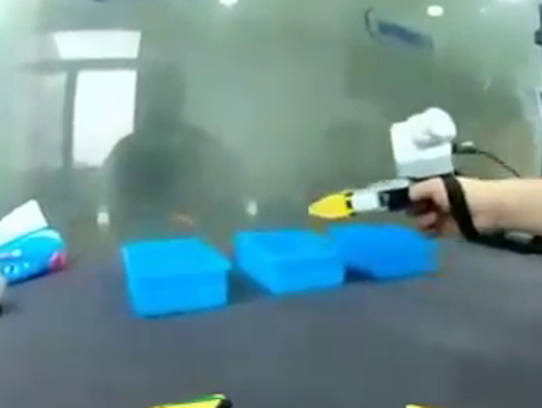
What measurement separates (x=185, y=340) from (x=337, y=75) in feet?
2.142

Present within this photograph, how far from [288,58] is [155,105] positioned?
28.6 centimetres

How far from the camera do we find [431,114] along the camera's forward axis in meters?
0.381

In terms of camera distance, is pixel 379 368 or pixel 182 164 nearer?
pixel 379 368

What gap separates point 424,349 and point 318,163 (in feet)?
1.763

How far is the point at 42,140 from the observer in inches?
22.29

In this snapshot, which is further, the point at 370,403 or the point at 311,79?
the point at 311,79

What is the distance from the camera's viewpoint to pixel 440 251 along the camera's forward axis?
0.699m

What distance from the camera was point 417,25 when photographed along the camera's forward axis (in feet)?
2.814

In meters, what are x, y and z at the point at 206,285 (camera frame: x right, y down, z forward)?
(-0.074, 0.090, 0.408)

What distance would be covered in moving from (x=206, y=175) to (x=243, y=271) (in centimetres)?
22.9

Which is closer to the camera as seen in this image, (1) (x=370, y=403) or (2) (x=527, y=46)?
(1) (x=370, y=403)

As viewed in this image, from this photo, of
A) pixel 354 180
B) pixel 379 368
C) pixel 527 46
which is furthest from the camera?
pixel 527 46

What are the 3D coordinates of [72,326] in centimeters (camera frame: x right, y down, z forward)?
(-22.5, 12.6, 35.2)

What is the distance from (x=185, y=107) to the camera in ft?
2.187

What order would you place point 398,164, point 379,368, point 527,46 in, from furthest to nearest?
point 527,46
point 398,164
point 379,368

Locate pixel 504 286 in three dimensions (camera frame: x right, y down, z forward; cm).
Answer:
(35.0, 11.8, 46.7)

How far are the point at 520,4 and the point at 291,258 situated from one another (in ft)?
4.536

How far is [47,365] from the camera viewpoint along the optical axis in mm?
270

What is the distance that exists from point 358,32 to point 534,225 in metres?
0.641

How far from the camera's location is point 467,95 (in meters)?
0.961

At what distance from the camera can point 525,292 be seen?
44.0 centimetres

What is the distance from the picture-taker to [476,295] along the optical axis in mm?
439
